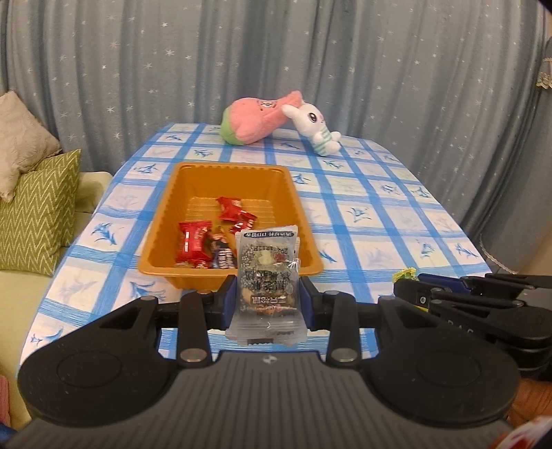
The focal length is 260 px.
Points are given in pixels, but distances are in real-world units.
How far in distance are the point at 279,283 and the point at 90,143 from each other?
1.20 m

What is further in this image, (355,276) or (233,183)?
(233,183)

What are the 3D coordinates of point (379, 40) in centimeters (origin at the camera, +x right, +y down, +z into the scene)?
(42.2, -68.0, 74.5)

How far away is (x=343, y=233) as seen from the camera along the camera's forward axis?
45.5 cm

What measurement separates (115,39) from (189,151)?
1.904 feet

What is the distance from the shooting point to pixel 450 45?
70.9 centimetres

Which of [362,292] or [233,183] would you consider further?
[233,183]

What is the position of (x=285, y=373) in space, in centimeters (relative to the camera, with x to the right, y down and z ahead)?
(0.4, 3.8, 5.4)

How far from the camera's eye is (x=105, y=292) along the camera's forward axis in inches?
11.48

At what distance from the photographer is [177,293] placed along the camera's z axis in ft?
1.03

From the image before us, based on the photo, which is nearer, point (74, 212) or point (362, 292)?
point (362, 292)

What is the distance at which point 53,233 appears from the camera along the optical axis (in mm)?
637

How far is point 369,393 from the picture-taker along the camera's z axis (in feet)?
0.15

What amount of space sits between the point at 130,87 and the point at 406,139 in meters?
1.15

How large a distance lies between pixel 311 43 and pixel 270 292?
2.870ft

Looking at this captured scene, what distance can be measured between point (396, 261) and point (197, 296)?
403 millimetres

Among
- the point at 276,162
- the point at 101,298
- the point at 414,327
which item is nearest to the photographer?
the point at 414,327

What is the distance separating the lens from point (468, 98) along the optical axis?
843 millimetres

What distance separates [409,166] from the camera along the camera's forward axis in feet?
3.45

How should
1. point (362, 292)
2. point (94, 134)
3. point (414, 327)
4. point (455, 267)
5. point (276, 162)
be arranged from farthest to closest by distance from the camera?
point (94, 134)
point (276, 162)
point (455, 267)
point (362, 292)
point (414, 327)

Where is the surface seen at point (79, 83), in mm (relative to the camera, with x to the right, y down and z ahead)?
(-803, -573, 752)

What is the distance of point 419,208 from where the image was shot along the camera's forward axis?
559mm

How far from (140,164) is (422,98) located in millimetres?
1055
